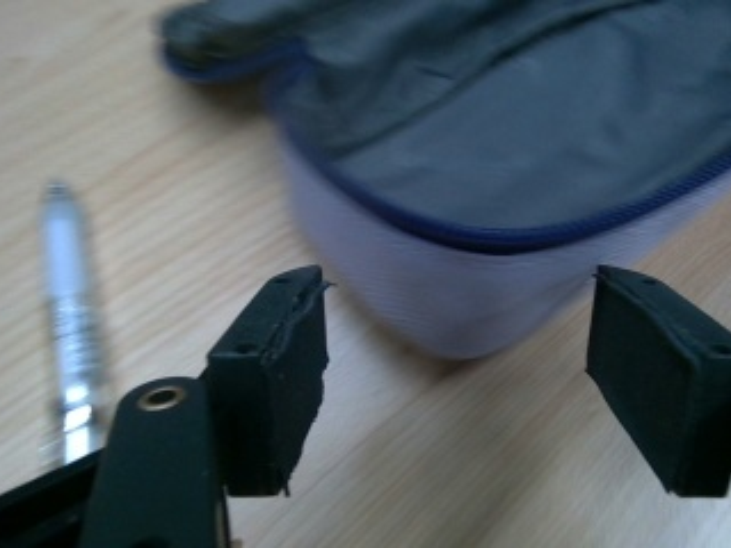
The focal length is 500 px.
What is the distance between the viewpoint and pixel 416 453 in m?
0.12

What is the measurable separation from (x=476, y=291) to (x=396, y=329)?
29mm

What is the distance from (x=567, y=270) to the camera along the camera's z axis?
12.1 centimetres

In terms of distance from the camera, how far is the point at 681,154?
14.9cm

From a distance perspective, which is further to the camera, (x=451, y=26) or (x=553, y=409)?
(x=451, y=26)

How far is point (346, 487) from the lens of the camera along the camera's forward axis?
4.72 inches

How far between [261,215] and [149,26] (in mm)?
134

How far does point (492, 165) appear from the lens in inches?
6.12

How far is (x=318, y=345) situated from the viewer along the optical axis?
0.09 metres

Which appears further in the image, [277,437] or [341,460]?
[341,460]

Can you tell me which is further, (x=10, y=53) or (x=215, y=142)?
(x=10, y=53)

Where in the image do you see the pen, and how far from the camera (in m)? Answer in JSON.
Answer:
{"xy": [69, 300], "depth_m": 0.150}

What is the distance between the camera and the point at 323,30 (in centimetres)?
18.9

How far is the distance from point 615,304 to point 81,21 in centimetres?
26.9

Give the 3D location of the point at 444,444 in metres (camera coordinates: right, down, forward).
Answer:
(0.020, 0.042, 0.121)

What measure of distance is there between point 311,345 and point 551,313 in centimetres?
7.1

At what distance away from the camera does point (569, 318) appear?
12.8cm

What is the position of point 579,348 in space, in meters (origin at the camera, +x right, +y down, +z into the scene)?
(0.058, 0.020, 0.129)
